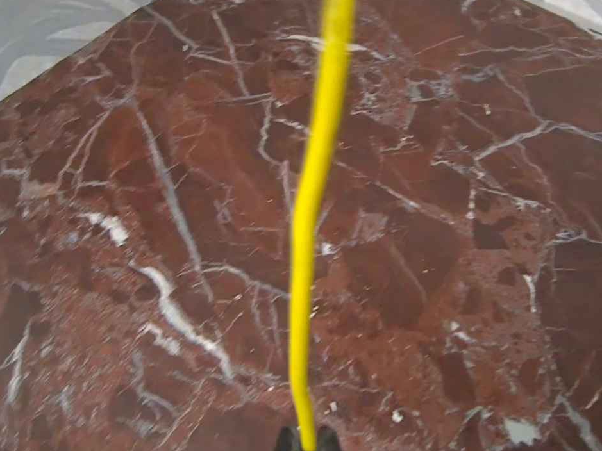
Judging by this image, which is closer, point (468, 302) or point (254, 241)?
point (468, 302)

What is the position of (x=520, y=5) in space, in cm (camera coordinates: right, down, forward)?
(24.2, -22.9, 46.5)

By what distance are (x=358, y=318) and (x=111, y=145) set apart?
11.08 inches

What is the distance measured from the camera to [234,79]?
44.7 centimetres

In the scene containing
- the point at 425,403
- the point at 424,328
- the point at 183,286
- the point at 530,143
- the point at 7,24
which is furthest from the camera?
the point at 7,24

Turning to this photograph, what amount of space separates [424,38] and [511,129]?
0.136m

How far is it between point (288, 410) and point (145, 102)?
1.027 ft

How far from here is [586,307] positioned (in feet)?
1.040

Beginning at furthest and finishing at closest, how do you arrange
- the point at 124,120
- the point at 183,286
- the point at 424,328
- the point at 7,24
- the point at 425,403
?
1. the point at 7,24
2. the point at 124,120
3. the point at 183,286
4. the point at 424,328
5. the point at 425,403

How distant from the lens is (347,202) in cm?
37.0

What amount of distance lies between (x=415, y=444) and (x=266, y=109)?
0.298 meters

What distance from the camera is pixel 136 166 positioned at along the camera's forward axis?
0.404m

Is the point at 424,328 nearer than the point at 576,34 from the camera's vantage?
Yes

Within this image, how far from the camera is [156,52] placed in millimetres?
473

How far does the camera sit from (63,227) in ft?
1.250

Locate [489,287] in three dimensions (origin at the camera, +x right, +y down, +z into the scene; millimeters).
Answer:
(142, 43, 329)

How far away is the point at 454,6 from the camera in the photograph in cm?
47.2

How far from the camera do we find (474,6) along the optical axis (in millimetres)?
469

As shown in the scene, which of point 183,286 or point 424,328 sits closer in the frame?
point 424,328

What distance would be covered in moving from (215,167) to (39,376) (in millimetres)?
204

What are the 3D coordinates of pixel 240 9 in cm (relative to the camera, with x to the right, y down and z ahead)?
(-7.2, -24.0, 49.8)

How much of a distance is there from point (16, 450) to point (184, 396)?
0.382ft

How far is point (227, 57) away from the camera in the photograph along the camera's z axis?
462 millimetres
